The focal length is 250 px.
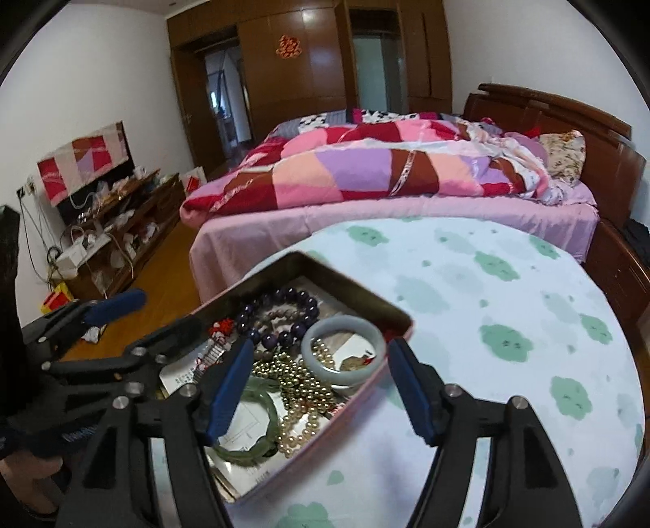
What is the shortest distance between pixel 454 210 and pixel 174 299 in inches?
53.97

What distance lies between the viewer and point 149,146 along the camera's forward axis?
186.4 cm

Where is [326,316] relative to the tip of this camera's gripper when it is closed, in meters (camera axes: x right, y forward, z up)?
(0.009, 0.120, -0.003)

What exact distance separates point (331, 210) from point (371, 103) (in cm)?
344.1

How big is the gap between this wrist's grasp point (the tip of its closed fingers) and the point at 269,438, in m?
0.09

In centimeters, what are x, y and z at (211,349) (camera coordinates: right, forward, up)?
(-9.3, 19.8, -6.3)

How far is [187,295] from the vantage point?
1.21 metres

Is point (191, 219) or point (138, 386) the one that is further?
point (191, 219)

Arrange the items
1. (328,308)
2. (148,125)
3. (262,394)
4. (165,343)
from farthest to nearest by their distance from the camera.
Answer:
(148,125) → (328,308) → (262,394) → (165,343)

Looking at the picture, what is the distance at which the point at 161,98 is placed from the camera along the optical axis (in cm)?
188.5

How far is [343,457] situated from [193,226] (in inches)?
35.96

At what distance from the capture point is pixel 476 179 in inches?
29.44

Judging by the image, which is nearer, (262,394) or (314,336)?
(262,394)

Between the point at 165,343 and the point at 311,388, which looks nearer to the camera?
the point at 165,343

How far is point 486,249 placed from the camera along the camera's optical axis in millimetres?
294

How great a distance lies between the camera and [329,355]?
8.38 inches

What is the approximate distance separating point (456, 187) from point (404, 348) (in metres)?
0.85

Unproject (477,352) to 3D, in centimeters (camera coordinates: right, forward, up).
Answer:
(15.4, 19.6, -7.2)

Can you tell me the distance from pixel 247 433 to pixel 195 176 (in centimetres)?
308.4

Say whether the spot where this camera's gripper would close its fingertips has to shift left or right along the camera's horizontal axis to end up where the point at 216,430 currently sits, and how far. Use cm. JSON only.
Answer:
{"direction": "left", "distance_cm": 3.4}

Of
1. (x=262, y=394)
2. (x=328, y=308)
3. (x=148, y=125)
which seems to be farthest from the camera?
(x=148, y=125)

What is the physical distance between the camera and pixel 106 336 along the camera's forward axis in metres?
1.01

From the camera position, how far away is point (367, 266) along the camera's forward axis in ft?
0.99

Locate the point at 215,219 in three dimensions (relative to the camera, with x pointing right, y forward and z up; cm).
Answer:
(-35.5, 80.0, 20.0)

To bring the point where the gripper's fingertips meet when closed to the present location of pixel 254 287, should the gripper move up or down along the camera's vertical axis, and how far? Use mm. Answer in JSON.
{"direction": "up", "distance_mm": 26}

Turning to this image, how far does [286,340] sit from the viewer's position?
0.680 ft

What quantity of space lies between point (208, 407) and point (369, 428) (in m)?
0.14
